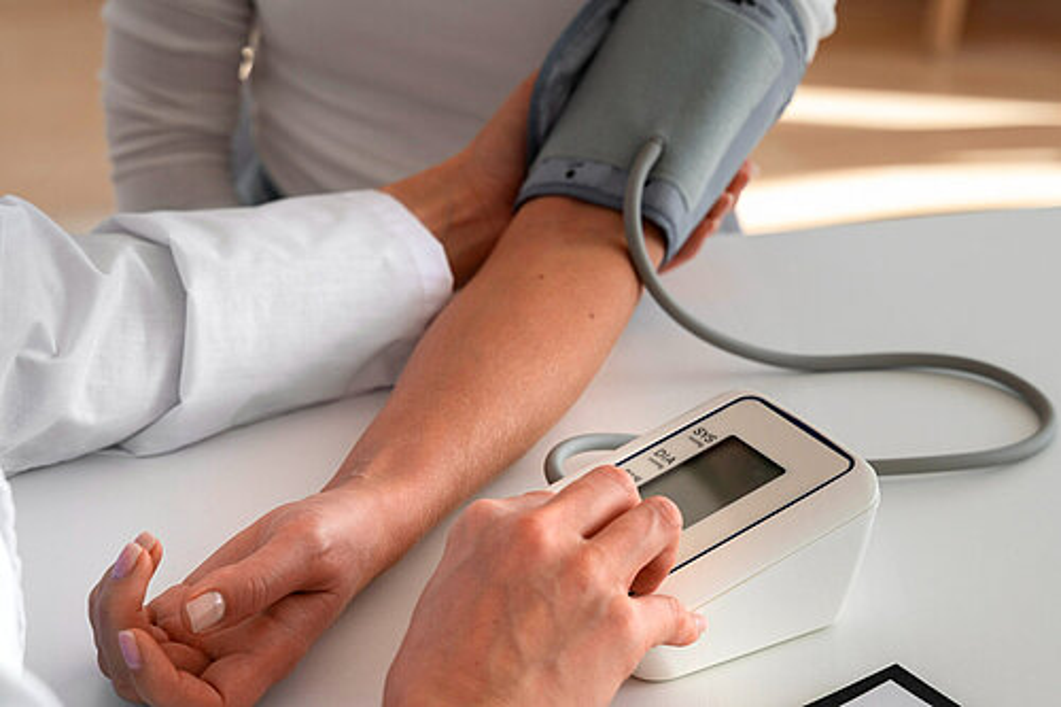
I'd like to know the width of the blood pressure monitor. Report lengths in cm. A rough figure will do.
Answer:
11 centimetres
What's the z-distance of the digital display screen from the camera (cm)? A rough figure will do.
Answer:
80 centimetres
What's the depth to the blood pressure monitor (cm)? A rough figure will do.
Answer:
76 centimetres
